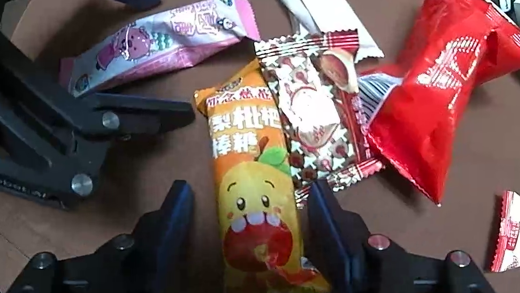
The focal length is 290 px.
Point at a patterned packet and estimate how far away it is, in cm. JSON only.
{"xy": [308, 72], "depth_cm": 13.0}
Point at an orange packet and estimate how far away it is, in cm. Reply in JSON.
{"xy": [272, 285], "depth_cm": 10.0}
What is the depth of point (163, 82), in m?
0.161
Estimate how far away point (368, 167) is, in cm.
12.3
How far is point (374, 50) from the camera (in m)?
0.148
